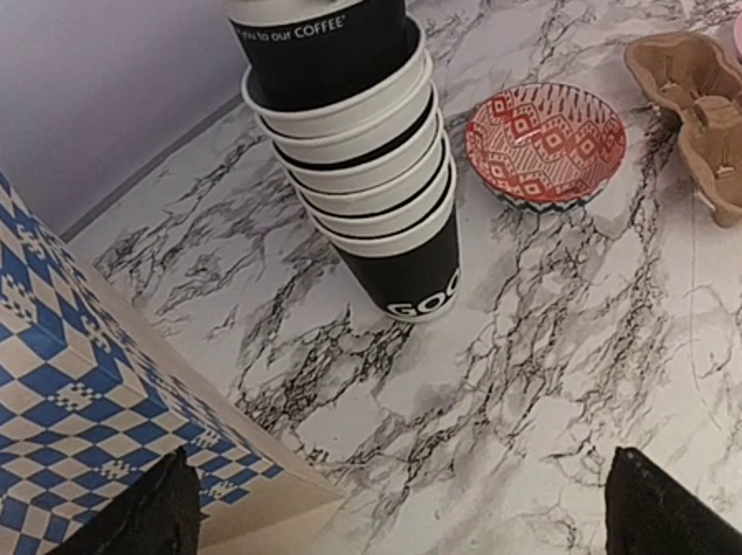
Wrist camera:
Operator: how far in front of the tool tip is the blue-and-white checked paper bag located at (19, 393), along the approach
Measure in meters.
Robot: Still 0.024 m.
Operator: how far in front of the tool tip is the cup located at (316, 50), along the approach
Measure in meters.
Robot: Still 0.149 m.
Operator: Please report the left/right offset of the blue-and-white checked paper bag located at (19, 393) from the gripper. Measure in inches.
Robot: From here, 4.0 in left.
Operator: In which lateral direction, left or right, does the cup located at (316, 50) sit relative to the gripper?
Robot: From what I can see, left.
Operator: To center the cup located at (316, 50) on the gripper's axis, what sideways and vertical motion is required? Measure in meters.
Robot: Go 0.032 m left and 0.052 m up.
